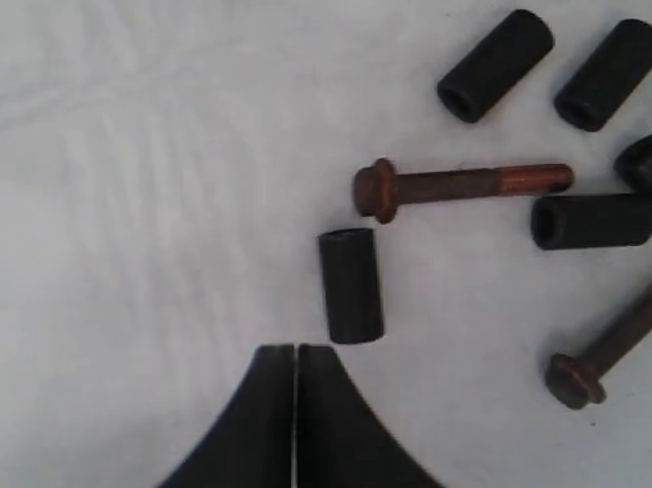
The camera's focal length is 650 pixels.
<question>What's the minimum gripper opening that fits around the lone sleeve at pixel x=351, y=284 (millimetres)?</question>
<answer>17 millimetres</answer>
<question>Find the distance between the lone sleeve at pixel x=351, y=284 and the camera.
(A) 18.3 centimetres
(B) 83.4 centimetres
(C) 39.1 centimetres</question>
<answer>A</answer>
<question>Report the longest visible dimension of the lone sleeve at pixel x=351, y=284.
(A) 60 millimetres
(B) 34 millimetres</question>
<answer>B</answer>
